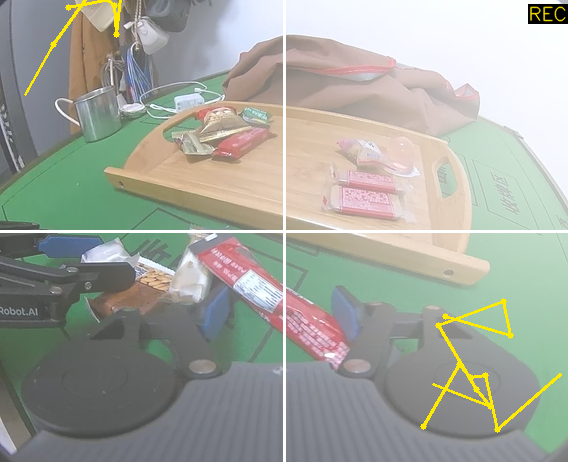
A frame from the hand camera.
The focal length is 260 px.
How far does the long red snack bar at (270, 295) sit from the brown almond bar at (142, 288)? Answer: ~3.4 inches
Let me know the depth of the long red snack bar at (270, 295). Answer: ~5.8 inches
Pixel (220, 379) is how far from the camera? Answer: ~2.0 inches
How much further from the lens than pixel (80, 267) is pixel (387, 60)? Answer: ~10.1 inches
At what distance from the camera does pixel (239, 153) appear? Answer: ~11.2 inches
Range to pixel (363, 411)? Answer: ~1.6 inches
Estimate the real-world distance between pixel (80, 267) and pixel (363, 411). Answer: ~6.1 inches
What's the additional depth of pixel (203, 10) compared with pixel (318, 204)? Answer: ~21.3 inches
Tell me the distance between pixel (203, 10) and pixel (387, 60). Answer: ~33.8 inches
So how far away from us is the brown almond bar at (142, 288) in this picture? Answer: ~6.1 inches
